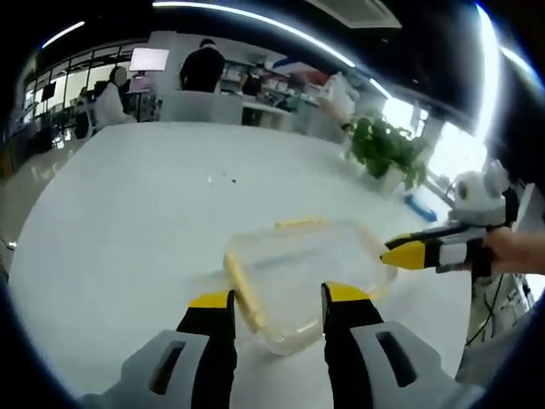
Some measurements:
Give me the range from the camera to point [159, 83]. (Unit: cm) Its depth is about 222.3cm.
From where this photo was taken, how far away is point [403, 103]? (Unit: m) Roughly 3.309m.
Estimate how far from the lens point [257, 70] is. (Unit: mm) 3400mm, roughly.
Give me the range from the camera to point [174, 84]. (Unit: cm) 238.8cm, roughly.
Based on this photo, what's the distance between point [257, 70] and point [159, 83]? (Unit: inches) Just about 89.8in.
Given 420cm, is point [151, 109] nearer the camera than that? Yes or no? yes
